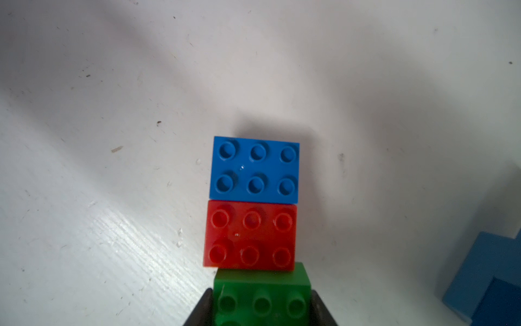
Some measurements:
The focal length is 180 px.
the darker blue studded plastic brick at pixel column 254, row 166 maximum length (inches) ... 1.6
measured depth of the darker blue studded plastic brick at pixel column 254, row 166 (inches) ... 3.4
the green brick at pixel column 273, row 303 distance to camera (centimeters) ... 7.3
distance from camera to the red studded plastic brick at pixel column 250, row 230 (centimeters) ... 8.3
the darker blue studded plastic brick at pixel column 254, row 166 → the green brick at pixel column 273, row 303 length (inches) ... 2.1
